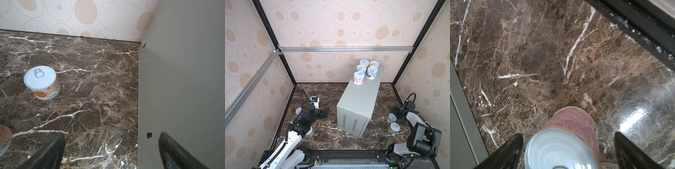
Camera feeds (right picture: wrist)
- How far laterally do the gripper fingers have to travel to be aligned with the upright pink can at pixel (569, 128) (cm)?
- 0.2 centimetres right.
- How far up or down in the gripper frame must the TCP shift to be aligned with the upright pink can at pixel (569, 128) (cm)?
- 1.4 centimetres up.
